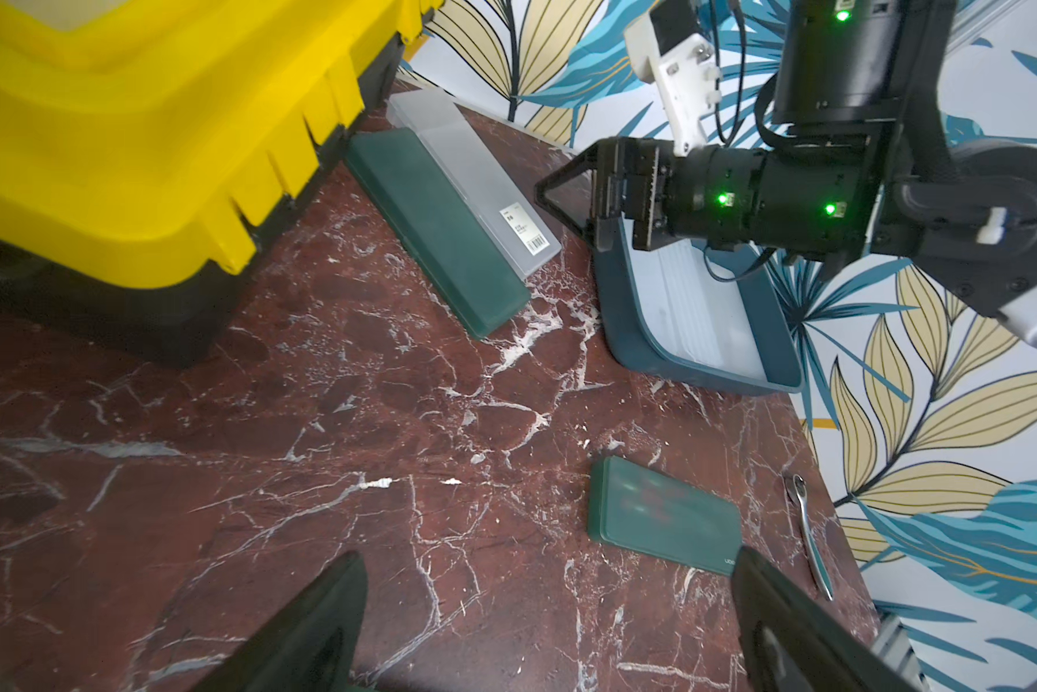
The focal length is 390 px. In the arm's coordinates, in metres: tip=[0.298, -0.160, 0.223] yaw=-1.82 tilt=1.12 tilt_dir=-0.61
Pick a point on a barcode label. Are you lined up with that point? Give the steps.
Barcode label: pixel (516, 214)
Going straight down, the gripper lands at: (351, 578)
Offset right in the image ≈ 0.081 m
Offset up in the image ≈ 0.315 m
Image right, in the arm's axes = (cos(yaw), sin(yaw)) = (cos(-1.82), sin(-1.82)) = (-0.247, -0.969)
Image up, in the arm's axes = (-sin(yaw), cos(yaw)) = (0.969, -0.247)
Move = offset right × image right + offset up × image up = 0.081 × (-0.247, -0.969) + 0.315 × (0.969, -0.247) = (0.285, -0.156) m
Goal = tip + move = (0.298, -0.160) + (0.285, -0.156) = (0.583, -0.316) m
Distance to move = √(0.285² + (-0.156)²) = 0.325 m
Lined up (within 0.02 m)? 0.325 ≥ 0.02, so no
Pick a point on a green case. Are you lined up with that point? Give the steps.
Green case: pixel (393, 166)
Going straight down, the gripper lands at: (351, 578)
Offset right in the image ≈ -0.042 m (measured in the arm's xy plane; from this camera angle, the point appears right of the landing spot)
Offset up in the image ≈ 0.297 m
Image right, in the arm's axes = (cos(yaw), sin(yaw)) = (cos(-1.82), sin(-1.82)) = (-0.247, -0.969)
Image up, in the arm's axes = (-sin(yaw), cos(yaw)) = (0.969, -0.247)
Move = offset right × image right + offset up × image up = -0.042 × (-0.247, -0.969) + 0.297 × (0.969, -0.247) = (0.298, -0.033) m
Goal = tip + move = (0.298, -0.160) + (0.298, -0.033) = (0.596, -0.193) m
Distance to move = √(0.298² + (-0.033)²) = 0.300 m
Lined up (within 0.02 m)? 0.300 ≥ 0.02, so no
